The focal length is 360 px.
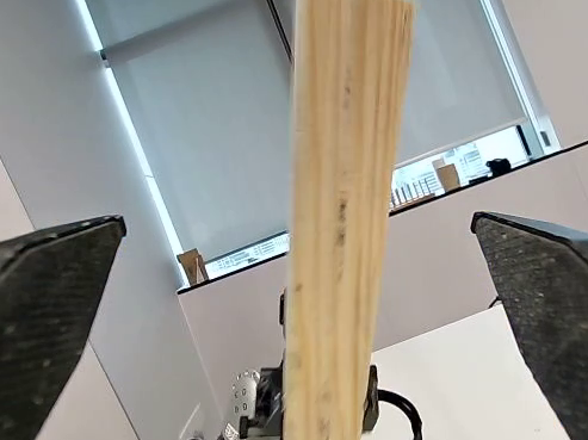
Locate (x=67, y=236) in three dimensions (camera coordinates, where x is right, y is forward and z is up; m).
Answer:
(-0.047, 0.075, -0.003)

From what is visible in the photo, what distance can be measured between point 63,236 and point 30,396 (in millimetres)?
29

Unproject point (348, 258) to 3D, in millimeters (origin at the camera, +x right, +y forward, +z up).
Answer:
(16, 103, -11)

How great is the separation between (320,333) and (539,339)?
5.4 centimetres

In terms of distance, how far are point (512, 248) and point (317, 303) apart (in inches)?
2.00

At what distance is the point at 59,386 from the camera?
70 millimetres

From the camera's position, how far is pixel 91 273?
82 millimetres

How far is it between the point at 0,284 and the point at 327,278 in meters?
0.072

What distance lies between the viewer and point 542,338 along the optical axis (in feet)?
0.238

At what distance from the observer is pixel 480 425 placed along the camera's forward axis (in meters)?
0.571

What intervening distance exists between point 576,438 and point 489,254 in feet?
0.133

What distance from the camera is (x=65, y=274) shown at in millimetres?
71

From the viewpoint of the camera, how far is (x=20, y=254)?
63 mm

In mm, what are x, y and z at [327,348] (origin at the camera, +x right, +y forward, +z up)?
(10, 108, -38)

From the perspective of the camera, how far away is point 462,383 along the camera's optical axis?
692mm

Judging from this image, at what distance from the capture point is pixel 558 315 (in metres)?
0.067

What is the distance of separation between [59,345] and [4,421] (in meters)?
0.014

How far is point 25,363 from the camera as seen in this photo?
0.062m
